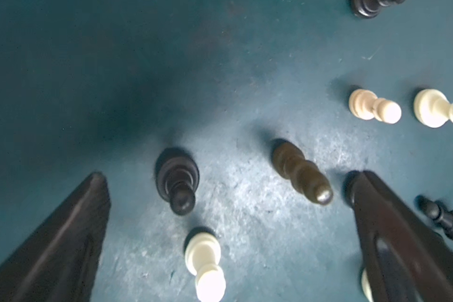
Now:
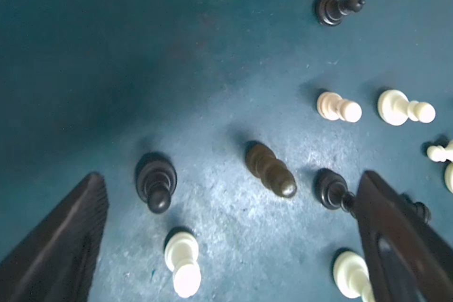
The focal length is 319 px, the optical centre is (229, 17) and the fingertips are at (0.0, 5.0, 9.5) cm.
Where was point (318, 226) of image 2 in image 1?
[347, 232]
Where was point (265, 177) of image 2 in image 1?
[296, 179]
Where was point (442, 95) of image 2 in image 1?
out of view
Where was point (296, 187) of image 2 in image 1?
[331, 192]
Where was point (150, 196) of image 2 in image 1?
[172, 195]
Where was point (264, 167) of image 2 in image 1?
[295, 169]
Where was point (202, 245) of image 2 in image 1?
[224, 247]
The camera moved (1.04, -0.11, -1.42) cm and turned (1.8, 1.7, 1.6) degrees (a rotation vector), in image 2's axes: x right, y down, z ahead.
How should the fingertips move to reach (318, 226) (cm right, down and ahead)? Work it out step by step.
In image 1: (347, 232)
Lens distortion: small
With the camera's turn undone = (347, 232) rotated by (-1.8, -1.7, -1.6) degrees = (345, 241)
Disparity in x = 345 - 318 = 27 px
Pixels from centre = 345 - 229 = 116 px
Depth = (focal length * move right - pixels from centre * move ahead) / disparity = (319 * 1.04 - 116 * (-1.42)) / 27 = (331.76 - (-164.72)) / 27 = 496.48 / 27 = 18.4 cm
Right of the camera ≈ 5.1 cm
Down from the camera ≈ 11.3 cm
Offset = (right, down, depth) - fingertips = (5.1, 11.3, 18.4) - (0.0, 5.0, 9.5) = (5.1, 6.3, 8.9) cm
Between the fingers? no
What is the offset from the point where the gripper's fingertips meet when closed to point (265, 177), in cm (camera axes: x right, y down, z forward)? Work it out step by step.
In image 1: (296, 179)
Lens distortion: small
With the camera's turn undone = (296, 179) rotated by (-1.8, -1.7, -1.6) degrees = (292, 189)
Disparity in x = 292 - 265 = 27 px
Pixels from centre = 292 - 229 = 63 px
Depth = (focal length * move right - pixels from centre * move ahead) / disparity = (319 * 1.04 - 63 * (-1.42)) / 27 = (331.76 - (-89.46)) / 27 = 421.22 / 27 = 15.6 cm
Right of the camera ≈ 1.8 cm
Down from the camera ≈ 7.3 cm
Offset = (right, down, depth) - fingertips = (1.8, 7.3, 15.6) - (0.0, 5.0, 9.5) = (1.8, 2.3, 6.1) cm
Between the fingers? no
